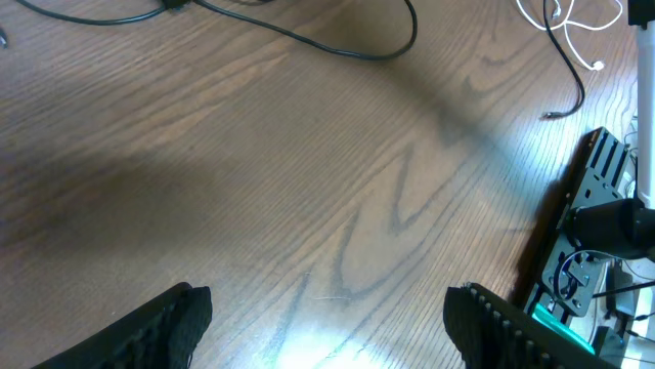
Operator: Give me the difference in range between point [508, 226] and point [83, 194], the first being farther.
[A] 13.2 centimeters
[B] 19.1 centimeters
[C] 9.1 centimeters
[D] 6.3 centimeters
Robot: A
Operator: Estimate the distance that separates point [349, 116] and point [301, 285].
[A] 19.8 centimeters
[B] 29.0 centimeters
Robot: A
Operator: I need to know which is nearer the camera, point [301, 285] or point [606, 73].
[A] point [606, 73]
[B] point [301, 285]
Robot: B
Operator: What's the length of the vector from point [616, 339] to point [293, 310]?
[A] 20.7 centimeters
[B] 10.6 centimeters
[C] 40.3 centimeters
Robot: C
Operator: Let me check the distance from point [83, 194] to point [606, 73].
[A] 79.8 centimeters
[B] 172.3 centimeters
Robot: A
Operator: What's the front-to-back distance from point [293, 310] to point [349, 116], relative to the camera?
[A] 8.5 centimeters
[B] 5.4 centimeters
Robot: A
